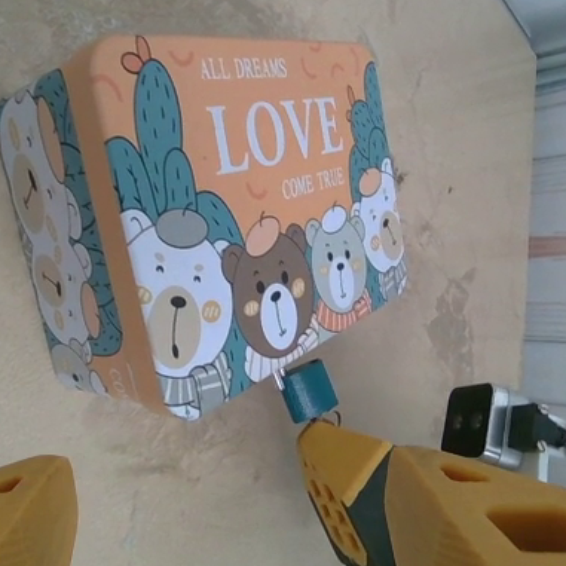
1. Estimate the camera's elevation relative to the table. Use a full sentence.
The camera is 22.0 cm above the table.
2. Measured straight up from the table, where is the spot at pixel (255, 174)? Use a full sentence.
Relative to the table, the height of the spot at pixel (255, 174) is 7.3 cm.
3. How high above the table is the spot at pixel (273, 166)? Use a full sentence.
Relative to the table, the height of the spot at pixel (273, 166) is 7.3 cm.
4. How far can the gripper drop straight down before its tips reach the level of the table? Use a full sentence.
To bring its tips level with the table, the hand must descend 15.4 cm.
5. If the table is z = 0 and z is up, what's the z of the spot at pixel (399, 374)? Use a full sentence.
The spot at pixel (399, 374) is 0.0 cm above the table.
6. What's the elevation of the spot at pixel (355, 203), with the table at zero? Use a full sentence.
Relative to the table, the height of the spot at pixel (355, 203) is 7.3 cm.
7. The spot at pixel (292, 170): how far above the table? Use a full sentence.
The spot at pixel (292, 170) is 7.3 cm above the table.
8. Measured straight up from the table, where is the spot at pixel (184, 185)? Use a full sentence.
The spot at pixel (184, 185) is 7.3 cm above the table.
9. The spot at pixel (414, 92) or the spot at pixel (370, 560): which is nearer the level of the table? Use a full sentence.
The one that's lower is the spot at pixel (414, 92).
